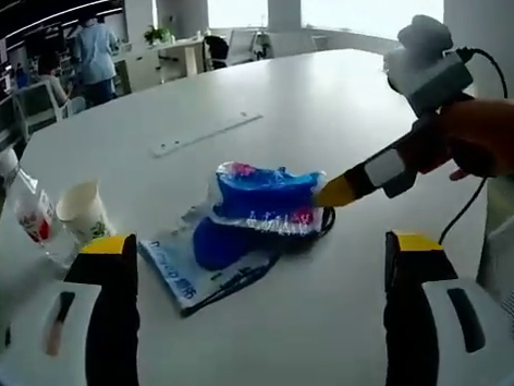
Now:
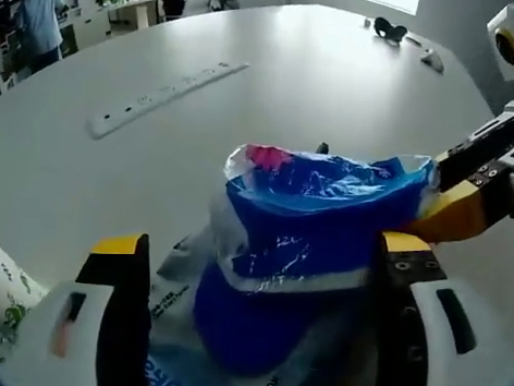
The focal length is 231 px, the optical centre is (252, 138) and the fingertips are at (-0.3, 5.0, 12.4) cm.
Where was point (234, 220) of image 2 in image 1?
[217, 190]
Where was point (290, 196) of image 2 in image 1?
[246, 183]
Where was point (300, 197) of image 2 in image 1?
[251, 184]
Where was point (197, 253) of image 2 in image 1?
[201, 211]
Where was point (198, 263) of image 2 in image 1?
[200, 216]
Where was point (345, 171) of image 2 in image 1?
[279, 176]
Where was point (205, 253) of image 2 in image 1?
[205, 211]
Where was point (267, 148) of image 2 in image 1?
[244, 164]
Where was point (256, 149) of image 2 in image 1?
[238, 165]
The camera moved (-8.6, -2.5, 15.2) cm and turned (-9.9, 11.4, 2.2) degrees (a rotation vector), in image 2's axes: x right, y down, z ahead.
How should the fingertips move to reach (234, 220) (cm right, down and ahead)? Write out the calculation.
In image 1: (217, 190)
Lens distortion: small
Without the rotation = (217, 190) rotated by (9.9, -11.4, -2.2) degrees = (171, 153)
Shift in y = 153 - 220 = -67 px
Pixels from centre = 153 - 138 = 15 px
Depth = (focal length * move down - pixels from centre * move ahead) / shift = (231 * (-2.5) - 15 * 15.2) / (-67) = (-577.5 - 228) / (-67) = -805.5 / (-67) = 12.0 cm
Right of the camera: about -1.0 cm
Down from the camera: about 4.4 cm
Offset = (right, down, depth) - fingertips = (-1.0, 4.4, 12.0) - (-0.3, 5.0, 12.4) = (-0.7, -0.6, -0.4) cm
Between the fingers? yes
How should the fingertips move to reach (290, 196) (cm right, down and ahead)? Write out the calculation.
In image 1: (246, 183)
Lens distortion: small
Without the rotation = (246, 183) rotated by (9.9, -11.4, -2.2) degrees = (201, 144)
Shift in x = 201 - 290 = -89 px
Pixels from centre = 201 - 252 = -51 px
Depth = (focal length * move right - pixels from centre * move ahead) / shift = (231 * (-8.6) - (-51) * 15.2) / (-89) = (-1986.6 - (-775.2)) / (-89) = -1211.4 / (-89) = 13.6 cm
Right of the camera: about 2.3 cm
Down from the camera: about 3.6 cm
Offset = (right, down, depth) - fingertips = (2.3, 3.6, 13.6) - (-0.3, 5.0, 12.4) = (2.6, -1.4, 1.2) cm
Between the fingers? maybe
